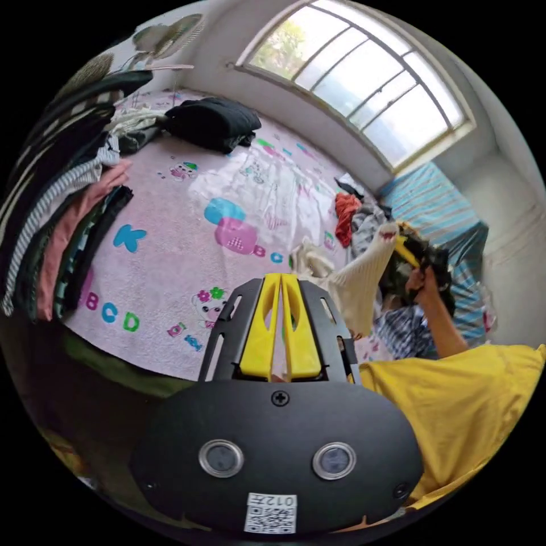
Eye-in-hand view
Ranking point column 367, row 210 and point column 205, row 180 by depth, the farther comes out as point column 367, row 210.
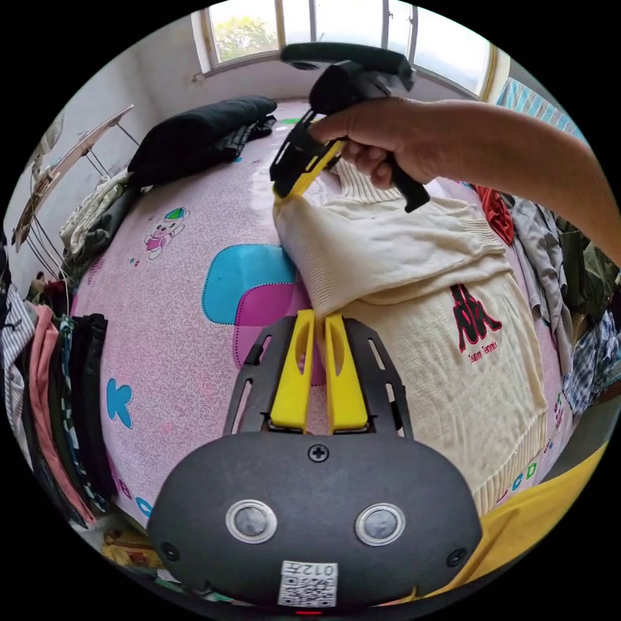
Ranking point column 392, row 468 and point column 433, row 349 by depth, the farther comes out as point column 433, row 349.
